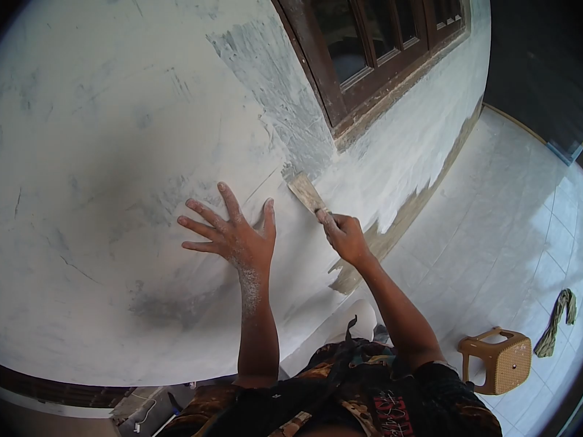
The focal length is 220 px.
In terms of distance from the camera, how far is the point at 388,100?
456mm

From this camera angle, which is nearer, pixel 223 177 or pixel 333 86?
pixel 223 177

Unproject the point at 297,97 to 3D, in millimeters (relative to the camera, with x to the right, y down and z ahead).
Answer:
(9, -180, 297)

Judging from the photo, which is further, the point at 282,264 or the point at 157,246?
the point at 282,264

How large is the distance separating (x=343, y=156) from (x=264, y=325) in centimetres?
36.7

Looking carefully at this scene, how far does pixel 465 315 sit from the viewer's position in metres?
1.003

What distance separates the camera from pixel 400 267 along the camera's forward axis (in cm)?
136.0

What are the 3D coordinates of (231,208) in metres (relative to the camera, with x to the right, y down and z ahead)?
(-0.089, -0.015, 0.323)

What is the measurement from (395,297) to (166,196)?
16.06 inches

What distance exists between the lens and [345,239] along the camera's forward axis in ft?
1.302

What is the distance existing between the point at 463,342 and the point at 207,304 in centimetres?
143.7

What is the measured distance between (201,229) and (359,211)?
0.499m

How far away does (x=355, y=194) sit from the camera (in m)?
0.590

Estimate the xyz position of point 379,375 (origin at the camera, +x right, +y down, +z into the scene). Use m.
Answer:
(0.143, 0.252, 0.274)

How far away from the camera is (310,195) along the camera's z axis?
1.346 feet

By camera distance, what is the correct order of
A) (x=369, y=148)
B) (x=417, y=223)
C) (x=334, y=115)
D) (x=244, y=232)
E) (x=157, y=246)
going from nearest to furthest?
(x=157, y=246)
(x=244, y=232)
(x=334, y=115)
(x=369, y=148)
(x=417, y=223)

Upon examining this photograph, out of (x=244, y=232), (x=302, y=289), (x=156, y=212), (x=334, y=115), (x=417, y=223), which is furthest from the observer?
(x=417, y=223)

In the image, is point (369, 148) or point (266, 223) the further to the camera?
point (369, 148)

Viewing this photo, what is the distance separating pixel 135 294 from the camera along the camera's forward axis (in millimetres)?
297

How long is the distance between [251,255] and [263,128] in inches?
7.75

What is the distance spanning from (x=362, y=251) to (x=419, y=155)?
2.031 ft

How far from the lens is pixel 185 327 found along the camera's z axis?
43.8 centimetres

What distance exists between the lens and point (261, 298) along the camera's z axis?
1.172ft
